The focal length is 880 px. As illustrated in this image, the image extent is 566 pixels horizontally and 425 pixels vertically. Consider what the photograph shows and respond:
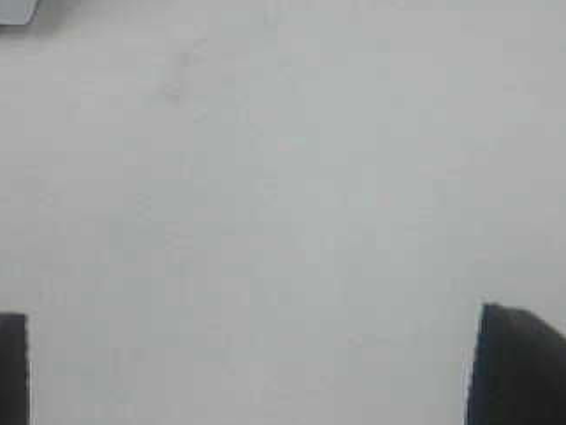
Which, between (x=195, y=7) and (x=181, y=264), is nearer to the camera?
(x=181, y=264)

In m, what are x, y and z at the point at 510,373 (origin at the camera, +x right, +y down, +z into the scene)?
(0.027, 0.019, 0.109)

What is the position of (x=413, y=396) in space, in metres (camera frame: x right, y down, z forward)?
(0.057, 0.080, 0.396)

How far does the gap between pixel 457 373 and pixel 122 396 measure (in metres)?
0.149

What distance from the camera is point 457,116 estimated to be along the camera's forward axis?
19.80 inches

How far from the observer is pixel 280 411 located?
38.9cm

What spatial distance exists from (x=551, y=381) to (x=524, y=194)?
0.386m

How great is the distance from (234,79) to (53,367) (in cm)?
20.2

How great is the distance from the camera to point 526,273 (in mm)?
439

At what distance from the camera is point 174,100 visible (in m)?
0.501

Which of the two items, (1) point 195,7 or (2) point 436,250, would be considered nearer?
(2) point 436,250

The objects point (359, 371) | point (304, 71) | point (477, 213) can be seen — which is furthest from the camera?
point (304, 71)

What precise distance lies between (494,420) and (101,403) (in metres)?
0.299

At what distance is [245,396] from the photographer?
392mm

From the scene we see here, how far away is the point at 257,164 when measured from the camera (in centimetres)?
47.4

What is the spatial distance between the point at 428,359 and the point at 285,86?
0.609 ft

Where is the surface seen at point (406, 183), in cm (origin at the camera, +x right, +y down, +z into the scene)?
(6.6, -1.6, 47.1)

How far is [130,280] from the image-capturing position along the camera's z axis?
1.400 ft

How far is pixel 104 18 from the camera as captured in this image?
1.782 ft

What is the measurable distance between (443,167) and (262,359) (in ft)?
0.501

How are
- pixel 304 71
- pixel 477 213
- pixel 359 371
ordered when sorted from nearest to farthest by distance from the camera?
pixel 359 371
pixel 477 213
pixel 304 71

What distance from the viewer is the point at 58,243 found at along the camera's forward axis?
17.23 inches

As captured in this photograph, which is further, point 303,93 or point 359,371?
point 303,93
